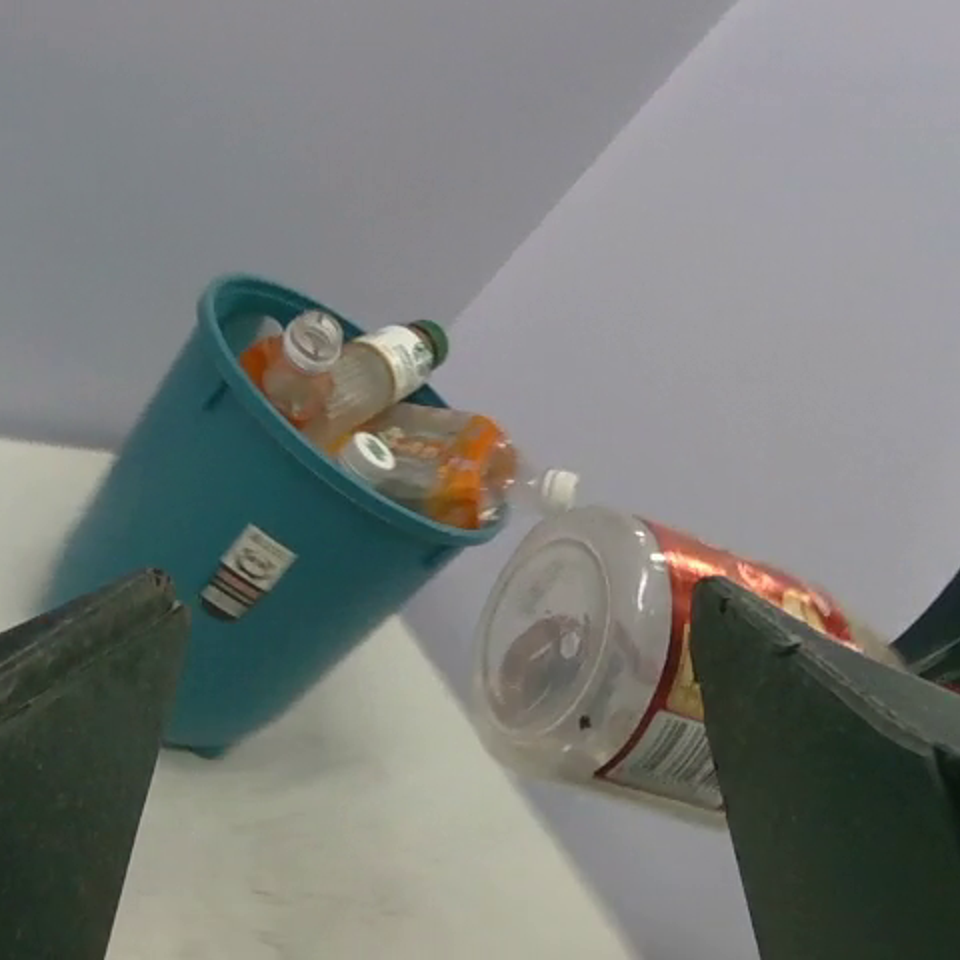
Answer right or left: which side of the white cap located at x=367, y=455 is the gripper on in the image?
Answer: Right.
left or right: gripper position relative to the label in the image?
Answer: Right.
